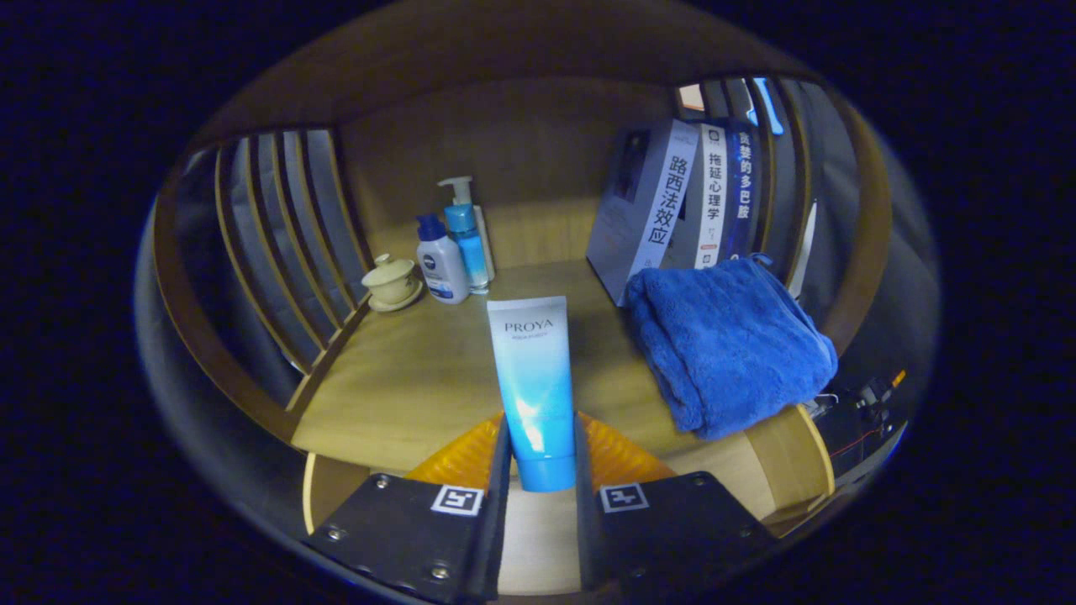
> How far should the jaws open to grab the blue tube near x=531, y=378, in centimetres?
3.4 centimetres.
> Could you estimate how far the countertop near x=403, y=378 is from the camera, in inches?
9.8 inches.
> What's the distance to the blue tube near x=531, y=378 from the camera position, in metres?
0.122 metres.
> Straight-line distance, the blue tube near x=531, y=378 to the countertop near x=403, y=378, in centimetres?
19.3 centimetres.
